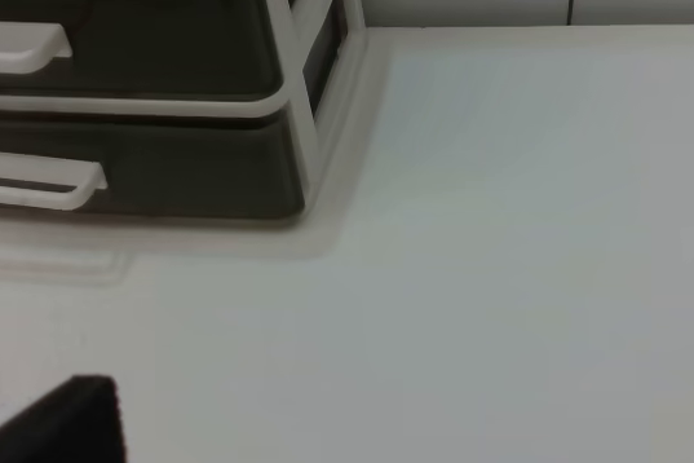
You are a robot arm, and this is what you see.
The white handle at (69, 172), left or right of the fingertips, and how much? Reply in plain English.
Estimate: 7.9 in to the left.
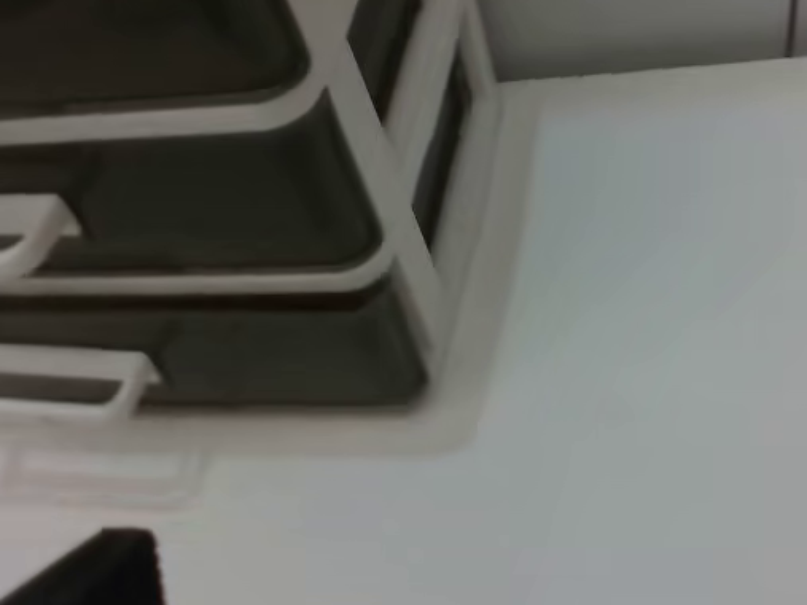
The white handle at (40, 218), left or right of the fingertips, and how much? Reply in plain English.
Estimate: 6.8 in to the left.
